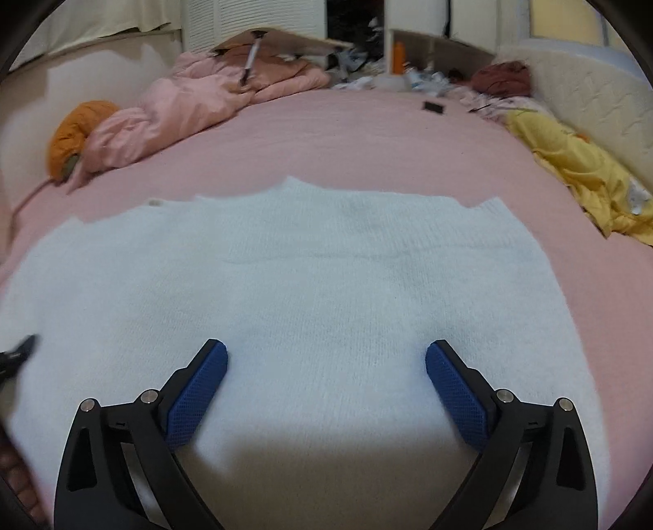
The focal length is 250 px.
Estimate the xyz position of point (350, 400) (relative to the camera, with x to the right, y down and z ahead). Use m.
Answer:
(0.010, 0.056, 0.093)

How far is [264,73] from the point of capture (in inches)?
28.98

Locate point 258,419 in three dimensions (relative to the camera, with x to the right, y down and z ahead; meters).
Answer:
(-0.028, 0.063, 0.087)

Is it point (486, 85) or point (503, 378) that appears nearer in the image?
point (503, 378)

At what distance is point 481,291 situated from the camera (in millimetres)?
127

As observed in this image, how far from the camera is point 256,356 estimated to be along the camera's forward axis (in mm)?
108

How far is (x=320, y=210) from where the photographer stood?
0.612 ft

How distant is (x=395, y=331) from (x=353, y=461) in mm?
64

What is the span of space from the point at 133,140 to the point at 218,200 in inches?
16.75

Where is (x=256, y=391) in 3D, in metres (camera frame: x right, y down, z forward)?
(-0.030, 0.054, 0.096)

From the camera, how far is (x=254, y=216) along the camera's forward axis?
0.620 feet

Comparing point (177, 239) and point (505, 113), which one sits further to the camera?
point (505, 113)

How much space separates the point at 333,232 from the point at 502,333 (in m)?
0.123

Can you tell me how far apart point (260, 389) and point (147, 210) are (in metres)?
0.228

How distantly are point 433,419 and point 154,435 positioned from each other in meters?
0.100

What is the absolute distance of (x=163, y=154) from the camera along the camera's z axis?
15.69 inches

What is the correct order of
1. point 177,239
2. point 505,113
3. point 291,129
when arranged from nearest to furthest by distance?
point 177,239, point 291,129, point 505,113

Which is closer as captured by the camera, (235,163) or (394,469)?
(394,469)

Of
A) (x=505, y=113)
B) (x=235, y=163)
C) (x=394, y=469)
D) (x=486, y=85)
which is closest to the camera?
(x=394, y=469)

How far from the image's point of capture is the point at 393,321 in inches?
4.73

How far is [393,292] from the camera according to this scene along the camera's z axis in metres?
0.133

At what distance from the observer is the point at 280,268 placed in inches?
5.83

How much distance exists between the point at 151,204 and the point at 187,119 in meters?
0.354
